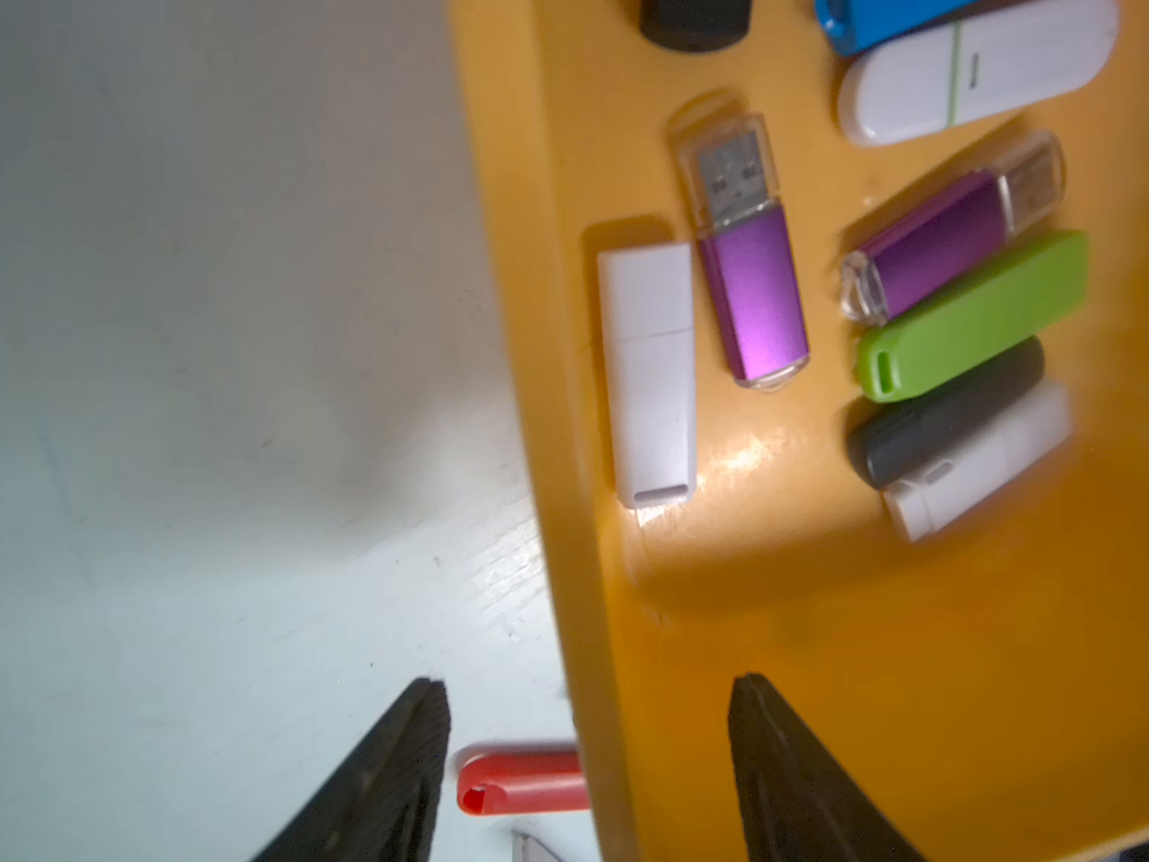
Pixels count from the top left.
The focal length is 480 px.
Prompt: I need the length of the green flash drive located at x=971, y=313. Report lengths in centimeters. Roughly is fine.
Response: 6 cm.

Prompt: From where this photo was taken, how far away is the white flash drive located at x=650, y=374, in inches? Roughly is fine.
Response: 4 in.

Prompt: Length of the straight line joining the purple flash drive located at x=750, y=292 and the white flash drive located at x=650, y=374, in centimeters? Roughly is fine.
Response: 3 cm.

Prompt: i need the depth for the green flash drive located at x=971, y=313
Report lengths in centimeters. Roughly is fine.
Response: 11 cm.

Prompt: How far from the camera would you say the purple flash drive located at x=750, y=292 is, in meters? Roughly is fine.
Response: 0.10 m.

